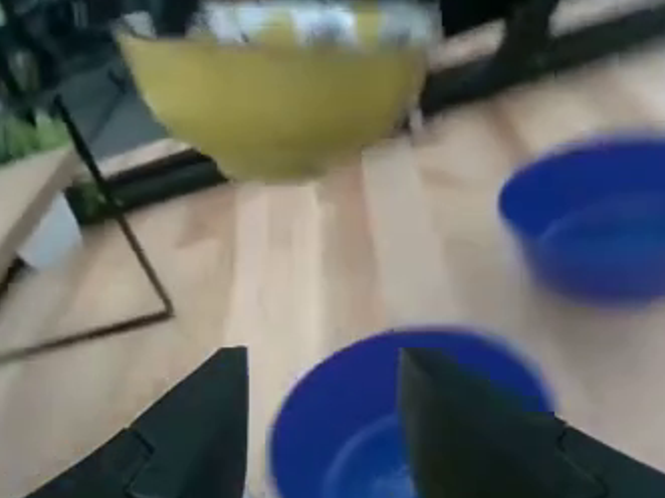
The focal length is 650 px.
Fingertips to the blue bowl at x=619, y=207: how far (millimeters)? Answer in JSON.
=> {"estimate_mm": 357}
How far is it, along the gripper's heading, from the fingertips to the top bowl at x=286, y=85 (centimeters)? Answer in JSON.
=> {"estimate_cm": 10.3}
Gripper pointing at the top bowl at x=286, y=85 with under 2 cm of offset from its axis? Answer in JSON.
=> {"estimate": false}
